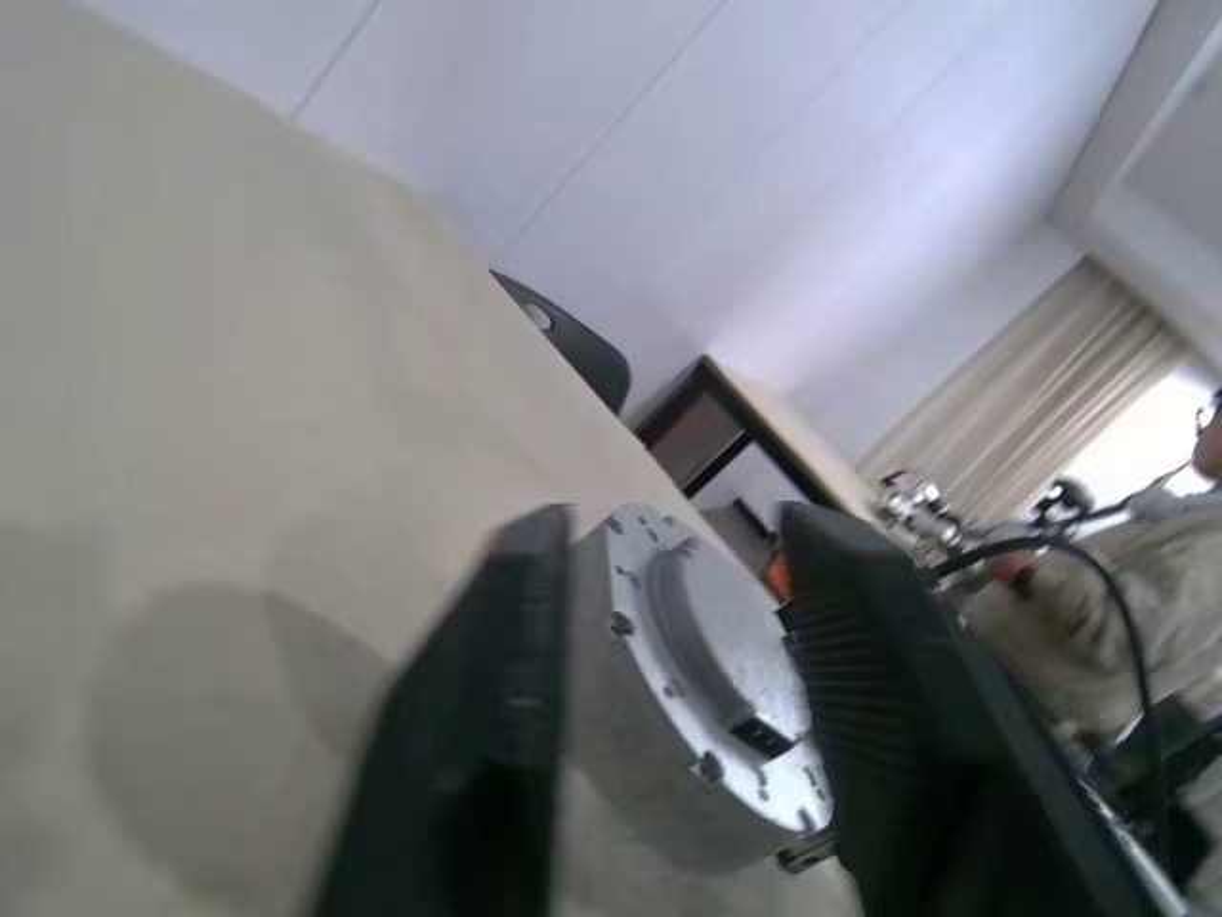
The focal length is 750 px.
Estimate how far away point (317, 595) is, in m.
0.26
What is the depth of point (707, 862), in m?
0.18
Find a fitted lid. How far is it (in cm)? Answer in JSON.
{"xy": [716, 640], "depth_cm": 18.4}
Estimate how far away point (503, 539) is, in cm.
9.8
